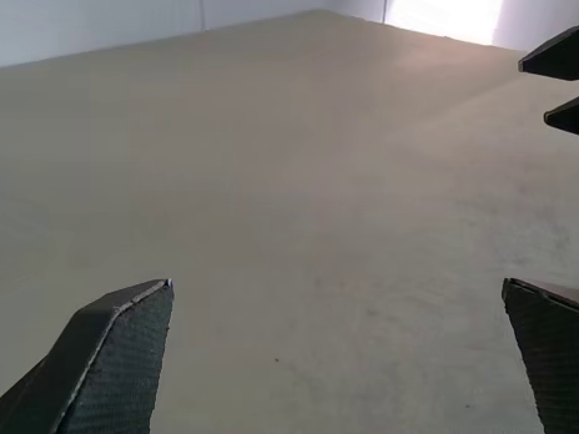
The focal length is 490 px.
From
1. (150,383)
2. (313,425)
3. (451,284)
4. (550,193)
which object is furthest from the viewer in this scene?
(550,193)

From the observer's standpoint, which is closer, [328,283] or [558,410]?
[558,410]

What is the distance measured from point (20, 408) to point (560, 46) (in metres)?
0.293

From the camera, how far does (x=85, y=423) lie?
62mm

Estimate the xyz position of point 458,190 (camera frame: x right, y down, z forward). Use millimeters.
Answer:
(109, -17, 320)

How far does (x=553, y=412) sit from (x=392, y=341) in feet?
0.394

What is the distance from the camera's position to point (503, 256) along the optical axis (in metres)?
0.255

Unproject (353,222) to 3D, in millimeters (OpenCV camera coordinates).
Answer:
(37, 4, 285)

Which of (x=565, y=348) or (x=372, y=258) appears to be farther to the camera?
(x=372, y=258)

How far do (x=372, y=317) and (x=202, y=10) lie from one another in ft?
2.206

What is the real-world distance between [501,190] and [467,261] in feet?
0.300

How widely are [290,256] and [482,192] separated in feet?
0.466

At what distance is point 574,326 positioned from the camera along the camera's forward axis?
78mm

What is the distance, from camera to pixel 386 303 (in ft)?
0.731

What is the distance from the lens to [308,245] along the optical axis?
264mm

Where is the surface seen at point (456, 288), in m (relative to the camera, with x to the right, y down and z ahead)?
(0.079, 0.034, 0.232)

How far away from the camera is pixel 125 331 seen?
3.09 inches

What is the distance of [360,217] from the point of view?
0.289 meters

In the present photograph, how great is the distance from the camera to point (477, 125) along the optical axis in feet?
1.386

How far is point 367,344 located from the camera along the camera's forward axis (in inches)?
7.89

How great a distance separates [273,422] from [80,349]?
0.378 ft

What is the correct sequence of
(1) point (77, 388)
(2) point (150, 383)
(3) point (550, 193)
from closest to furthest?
(1) point (77, 388), (2) point (150, 383), (3) point (550, 193)
